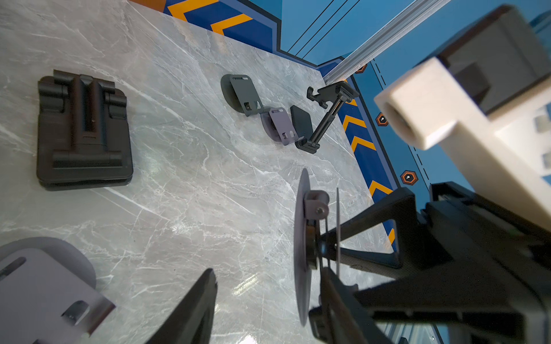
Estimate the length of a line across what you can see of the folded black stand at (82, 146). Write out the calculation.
True size ≈ 11.0 cm
Edge pixels: (77, 74), (86, 187)
Size in the image = sqrt((86 - 77)^2 + (187 - 74)^2) = 113 px
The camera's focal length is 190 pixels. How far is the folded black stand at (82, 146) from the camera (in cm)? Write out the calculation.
Distance = focal length * true size / size in the image = 190 * 11.0 / 113 = 18.5 cm
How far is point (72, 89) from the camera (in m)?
0.193
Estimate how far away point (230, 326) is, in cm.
23.7
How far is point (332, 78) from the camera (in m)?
0.707
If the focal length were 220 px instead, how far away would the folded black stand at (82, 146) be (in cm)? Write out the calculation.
Distance = focal length * true size / size in the image = 220 * 11.0 / 113 = 21.4 cm
